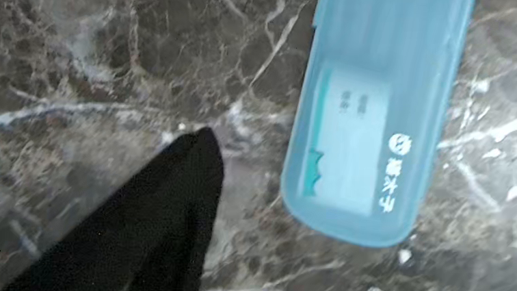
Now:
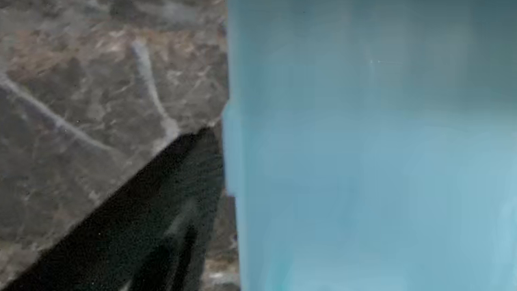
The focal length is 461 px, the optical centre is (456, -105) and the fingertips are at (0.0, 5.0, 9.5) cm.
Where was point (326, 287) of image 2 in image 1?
[348, 88]
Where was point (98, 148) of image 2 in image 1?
[237, 14]
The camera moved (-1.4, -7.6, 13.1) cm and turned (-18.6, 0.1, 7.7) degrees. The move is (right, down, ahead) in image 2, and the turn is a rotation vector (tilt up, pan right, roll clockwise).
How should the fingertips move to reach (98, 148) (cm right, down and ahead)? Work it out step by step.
Match in image 1: (237, 14)
Lens distortion: small
With the camera's turn undone = (237, 14) rotated by (18.6, -0.1, -7.7) degrees = (252, -111)
Disparity in y = -111 - 148 = -259 px
Pixels from centre = -111 - (-105) = -6 px
Depth = (focal length * move down - pixels from centre * move ahead) / disparity = (461 * (-7.6) - (-6) * 13.1) / (-259) = (-3503.6 - (-78.6)) / (-259) = -3425 / (-259) = 13.2 cm
Right of the camera: about -10.3 cm
Down from the camera: about 6.8 cm
Offset = (right, down, depth) - fingertips = (-10.3, 6.8, 13.2) - (0.0, 5.0, 9.5) = (-10.3, 1.8, 3.7) cm
Would the fingertips close on that exact spot? no
